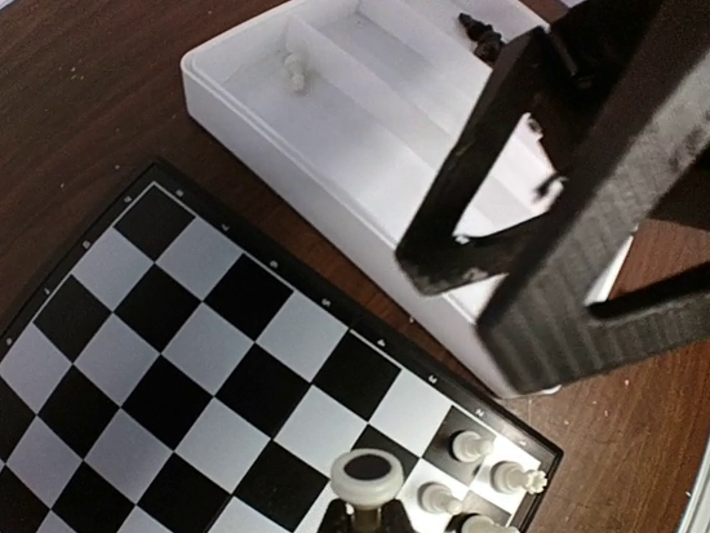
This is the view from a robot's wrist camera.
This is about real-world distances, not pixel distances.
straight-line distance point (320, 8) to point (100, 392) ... 0.276 m.
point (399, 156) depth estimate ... 0.266 m.
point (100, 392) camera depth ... 0.169 m.
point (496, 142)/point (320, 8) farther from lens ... Point (320, 8).
